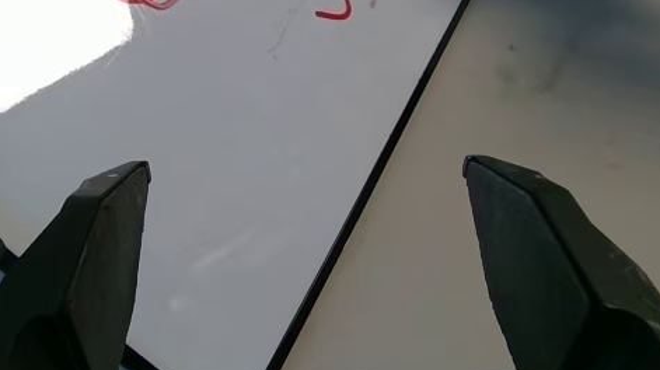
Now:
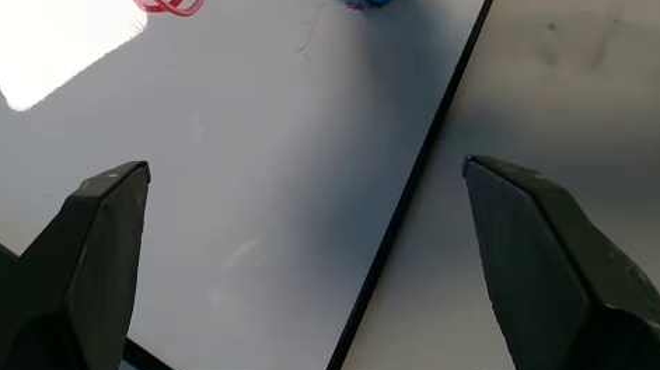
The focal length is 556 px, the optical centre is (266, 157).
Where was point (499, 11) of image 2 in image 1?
[464, 31]
